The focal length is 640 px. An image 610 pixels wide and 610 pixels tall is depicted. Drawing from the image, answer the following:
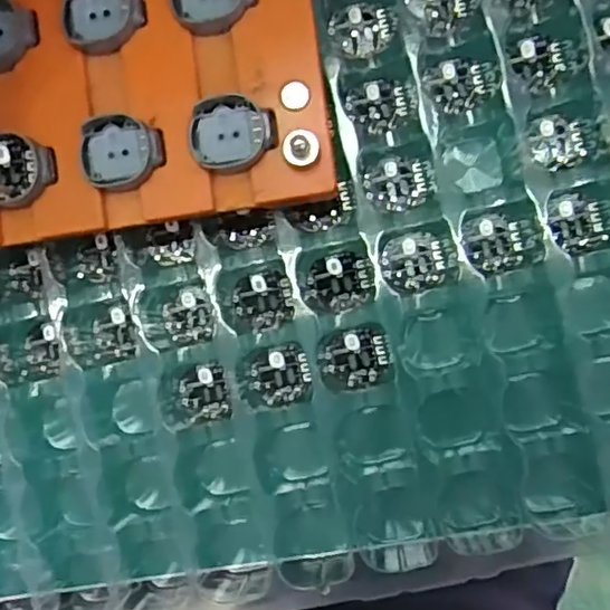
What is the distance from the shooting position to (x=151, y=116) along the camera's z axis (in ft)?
0.749

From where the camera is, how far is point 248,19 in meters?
0.224

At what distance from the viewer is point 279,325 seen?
0.261 meters

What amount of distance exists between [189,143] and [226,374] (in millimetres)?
92

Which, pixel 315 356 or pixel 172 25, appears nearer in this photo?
pixel 172 25

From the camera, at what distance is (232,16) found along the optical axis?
0.732ft

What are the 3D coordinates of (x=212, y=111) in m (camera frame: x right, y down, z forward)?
(-0.032, -0.068, 0.224)

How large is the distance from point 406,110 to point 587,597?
3.126ft

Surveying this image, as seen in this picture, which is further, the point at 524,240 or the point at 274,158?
the point at 524,240

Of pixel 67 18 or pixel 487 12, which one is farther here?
pixel 487 12

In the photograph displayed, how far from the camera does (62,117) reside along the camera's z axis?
0.761 ft

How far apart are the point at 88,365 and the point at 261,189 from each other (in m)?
0.109

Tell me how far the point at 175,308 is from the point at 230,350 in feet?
0.094

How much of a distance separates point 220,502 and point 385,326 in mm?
94

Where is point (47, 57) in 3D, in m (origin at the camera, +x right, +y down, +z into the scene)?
(-0.093, -0.089, 0.232)

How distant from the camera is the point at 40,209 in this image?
0.758 ft

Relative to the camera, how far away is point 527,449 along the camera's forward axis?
23.3cm

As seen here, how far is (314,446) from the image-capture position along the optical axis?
0.266 meters

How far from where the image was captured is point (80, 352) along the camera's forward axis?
10.58 inches

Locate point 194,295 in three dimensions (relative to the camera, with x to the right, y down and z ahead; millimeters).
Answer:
(-45, -4, 264)

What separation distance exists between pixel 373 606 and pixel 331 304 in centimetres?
25.8
